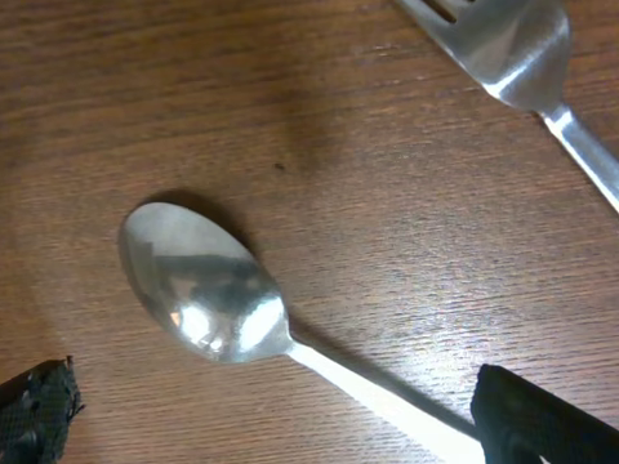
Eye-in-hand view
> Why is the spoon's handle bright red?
It is not red; it is silver.
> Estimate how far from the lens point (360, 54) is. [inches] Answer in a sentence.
Its depth is about 5.0 in.
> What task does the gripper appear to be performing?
Possibly picking up or arranging cutlery.
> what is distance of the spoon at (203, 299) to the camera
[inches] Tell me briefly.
Estimated at 5.6 in.
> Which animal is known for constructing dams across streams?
The beaver is known for constructing dams across streams.
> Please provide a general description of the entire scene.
A metal spoon and part of a metal fork lie on a brown wooden surface with visible grain. Dark gripper fingers appear at the lower left and lower right corners of the view.
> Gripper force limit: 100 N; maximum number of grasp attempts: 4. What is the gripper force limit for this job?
100 N.
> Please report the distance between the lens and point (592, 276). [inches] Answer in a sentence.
It's roughly 6.3 in from the lens.
